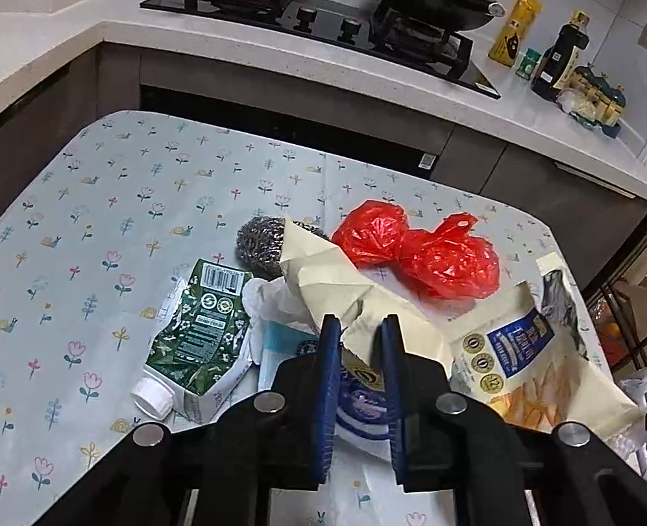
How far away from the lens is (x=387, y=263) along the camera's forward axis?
0.403 m

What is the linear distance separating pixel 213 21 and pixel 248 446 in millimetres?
746

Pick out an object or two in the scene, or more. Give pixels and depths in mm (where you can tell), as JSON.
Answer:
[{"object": "steel scourer", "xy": [262, 239], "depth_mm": 322}, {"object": "plastic bag", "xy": [418, 249], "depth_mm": 356}, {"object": "cream wrapper", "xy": [333, 275]}]

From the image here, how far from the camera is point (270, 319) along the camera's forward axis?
0.269 meters

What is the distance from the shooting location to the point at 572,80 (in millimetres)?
968

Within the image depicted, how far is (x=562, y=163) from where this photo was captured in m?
0.704

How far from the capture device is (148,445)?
70 mm

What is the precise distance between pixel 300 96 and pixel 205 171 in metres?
0.295

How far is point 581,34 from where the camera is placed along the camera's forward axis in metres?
0.742

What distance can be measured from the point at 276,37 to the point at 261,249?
1.597ft

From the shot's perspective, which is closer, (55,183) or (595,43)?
(55,183)

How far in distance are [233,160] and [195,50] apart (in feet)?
0.906

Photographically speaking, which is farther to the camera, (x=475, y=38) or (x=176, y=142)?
(x=475, y=38)

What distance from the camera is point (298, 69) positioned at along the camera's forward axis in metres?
0.601

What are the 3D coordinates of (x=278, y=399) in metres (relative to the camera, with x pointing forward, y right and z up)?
(0.085, -0.010, -0.030)

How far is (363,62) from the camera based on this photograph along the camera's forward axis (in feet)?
2.092

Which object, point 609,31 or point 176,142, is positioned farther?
point 609,31

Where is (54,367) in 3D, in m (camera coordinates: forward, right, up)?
(0.245, -0.203, -0.083)
